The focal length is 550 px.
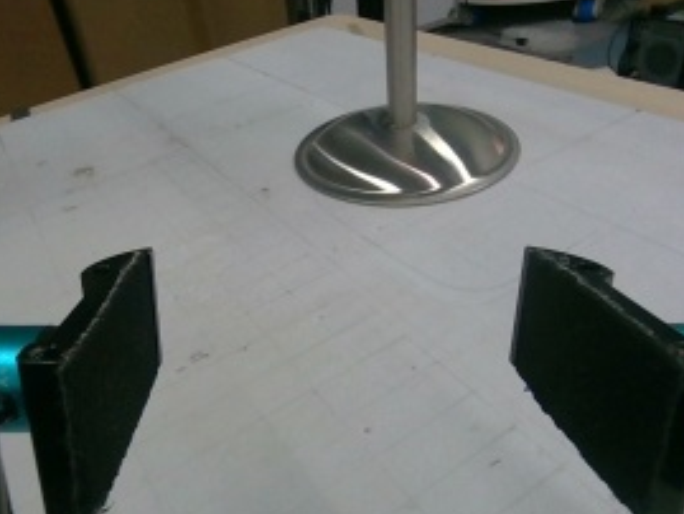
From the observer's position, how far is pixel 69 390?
65mm

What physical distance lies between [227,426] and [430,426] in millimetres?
77

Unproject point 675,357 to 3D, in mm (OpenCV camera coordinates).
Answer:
(39, 12, 70)

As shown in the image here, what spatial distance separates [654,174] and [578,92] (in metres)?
0.150

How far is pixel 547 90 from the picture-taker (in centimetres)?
43.9

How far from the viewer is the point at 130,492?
0.190 m

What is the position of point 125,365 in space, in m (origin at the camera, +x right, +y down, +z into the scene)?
(-0.034, 0.017, 0.084)

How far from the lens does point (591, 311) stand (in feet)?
0.284

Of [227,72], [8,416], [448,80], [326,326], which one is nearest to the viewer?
[8,416]

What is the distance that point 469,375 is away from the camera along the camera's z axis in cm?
22.4

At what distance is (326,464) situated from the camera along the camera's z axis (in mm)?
196

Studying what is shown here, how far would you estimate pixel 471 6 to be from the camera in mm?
2865

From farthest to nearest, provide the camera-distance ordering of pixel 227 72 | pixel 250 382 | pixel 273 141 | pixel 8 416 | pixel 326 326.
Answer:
pixel 227 72 > pixel 273 141 > pixel 326 326 > pixel 250 382 > pixel 8 416

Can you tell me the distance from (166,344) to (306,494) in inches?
4.00

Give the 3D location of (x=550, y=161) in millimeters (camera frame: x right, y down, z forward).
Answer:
(126, -58, 353)

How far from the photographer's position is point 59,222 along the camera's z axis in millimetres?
348

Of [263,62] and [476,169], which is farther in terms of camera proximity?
[263,62]

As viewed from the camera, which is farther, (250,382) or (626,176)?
(626,176)

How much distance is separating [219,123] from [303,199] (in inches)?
6.20

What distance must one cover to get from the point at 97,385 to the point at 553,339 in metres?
0.073

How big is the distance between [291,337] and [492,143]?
19.8 cm

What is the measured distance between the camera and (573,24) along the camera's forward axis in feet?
9.178

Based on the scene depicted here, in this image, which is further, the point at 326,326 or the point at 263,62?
the point at 263,62
